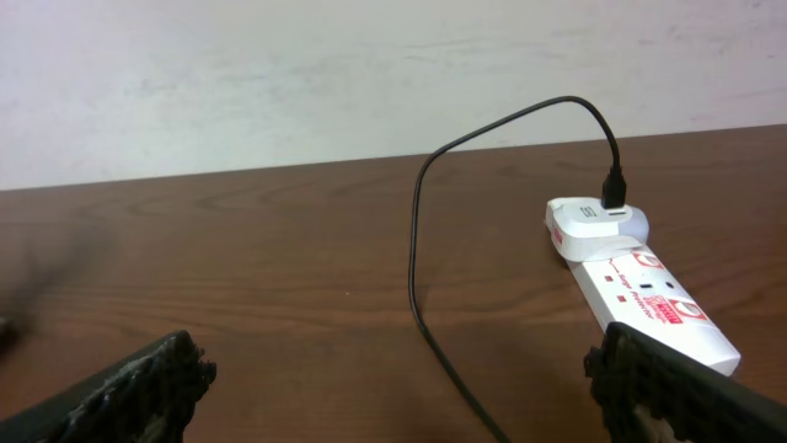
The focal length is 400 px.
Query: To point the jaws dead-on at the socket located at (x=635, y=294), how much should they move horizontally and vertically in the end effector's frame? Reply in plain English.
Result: The in-plane displacement from the gripper axis to the socket located at (x=635, y=294) amounts to 7.1in right and 4.0in down.
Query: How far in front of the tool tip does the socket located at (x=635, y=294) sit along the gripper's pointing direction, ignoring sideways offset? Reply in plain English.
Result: Measured along the approach axis, the fingertips are short of the socket located at (x=635, y=294) by 6.9in.
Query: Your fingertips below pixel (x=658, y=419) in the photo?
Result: No.
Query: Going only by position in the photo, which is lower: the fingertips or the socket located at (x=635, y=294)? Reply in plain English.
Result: The fingertips are lower in the photo.
